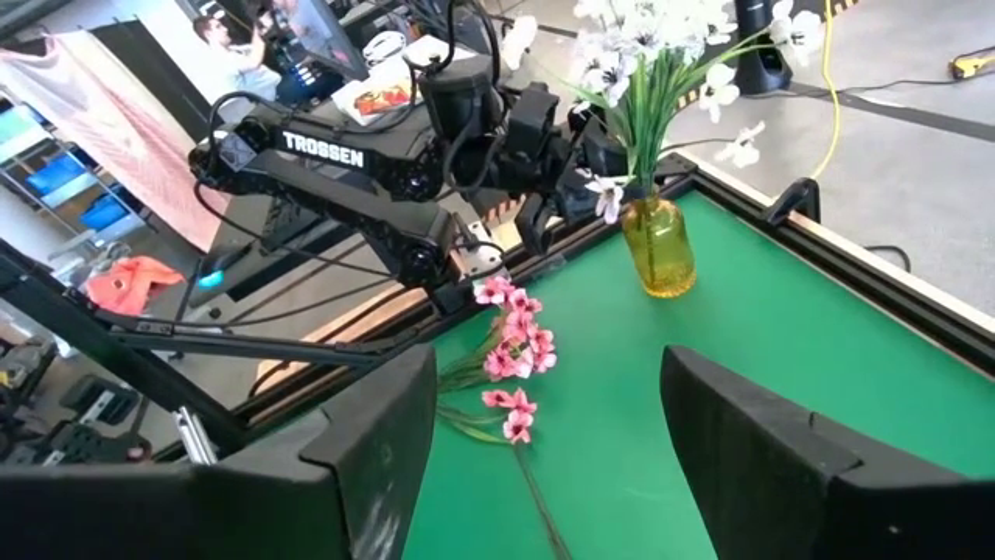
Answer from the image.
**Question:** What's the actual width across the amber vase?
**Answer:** Close to 6.3 cm.

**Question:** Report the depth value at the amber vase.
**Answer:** The amber vase sits about 53.5 cm away.

